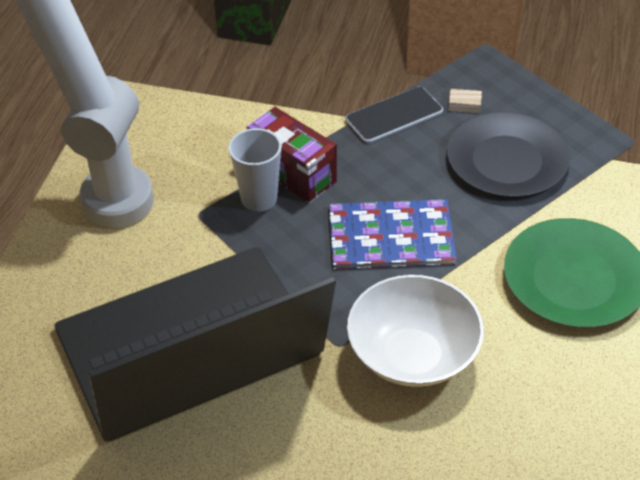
distance from the phone at pixel (393, 114) to the laptop at pixel (197, 353) is roughly 0.66 m
The 3D distance between the point at (213, 292) and the point at (37, 165) comes to 1.56 m.
The box at pixel (301, 154) and the plate at pixel (508, 153) are 0.34 m apart.
